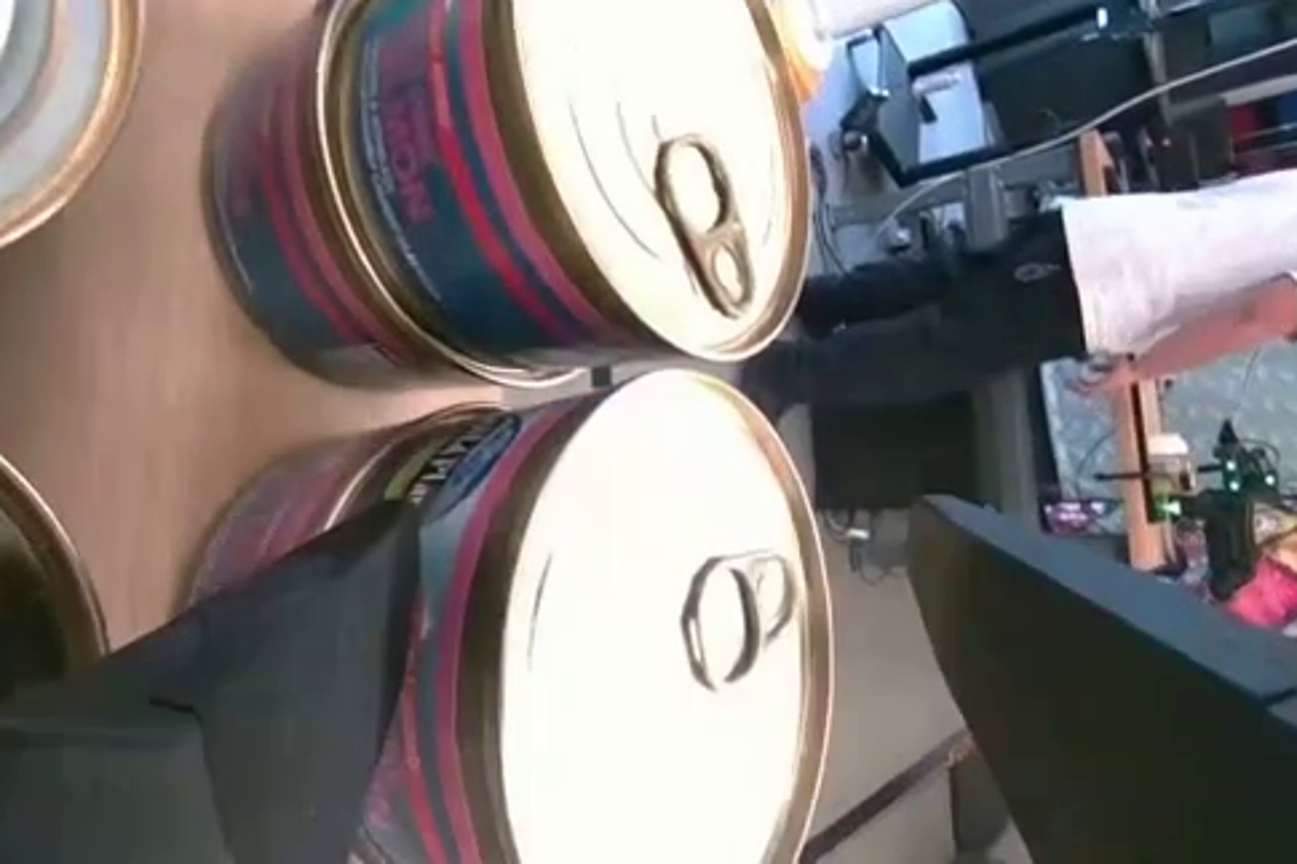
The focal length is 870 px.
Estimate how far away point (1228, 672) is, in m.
0.063
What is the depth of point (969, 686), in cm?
9.2
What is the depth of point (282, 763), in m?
0.070
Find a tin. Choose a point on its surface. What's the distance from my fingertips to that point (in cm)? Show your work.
Where the fingertips would meet: pixel (683, 533), depth ≈ 10.9 cm
Tin: pixel (562, 102), depth ≈ 12.2 cm
Forward = object depth - fingertip depth = 12.2 - 10.9 = 1.3 cm
Right of the fingertips ≈ -1.6 cm
Down from the fingertips ≈ -5.8 cm
Straight-line distance = √(forward² + right² + down²) = √(1.3² + (-1.6)² + (-5.8)²) = 6.2 cm
